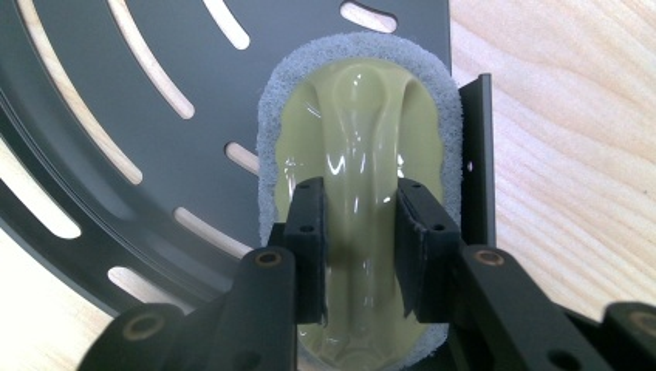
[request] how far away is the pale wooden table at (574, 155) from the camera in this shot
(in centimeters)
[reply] 15.3
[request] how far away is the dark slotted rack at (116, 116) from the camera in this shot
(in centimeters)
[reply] 15.9
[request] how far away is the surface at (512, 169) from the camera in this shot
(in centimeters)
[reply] 15.5
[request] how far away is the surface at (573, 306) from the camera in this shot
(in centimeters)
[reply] 16.2
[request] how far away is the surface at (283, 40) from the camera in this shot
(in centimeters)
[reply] 15.2
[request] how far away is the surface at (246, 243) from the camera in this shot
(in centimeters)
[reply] 16.3
